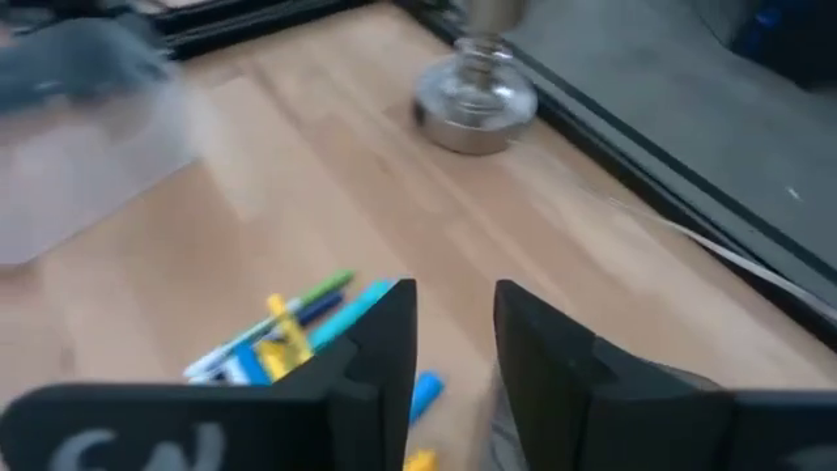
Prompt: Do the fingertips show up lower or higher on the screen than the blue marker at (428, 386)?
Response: higher

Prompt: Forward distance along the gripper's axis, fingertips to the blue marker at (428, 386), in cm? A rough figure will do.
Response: 14 centimetres

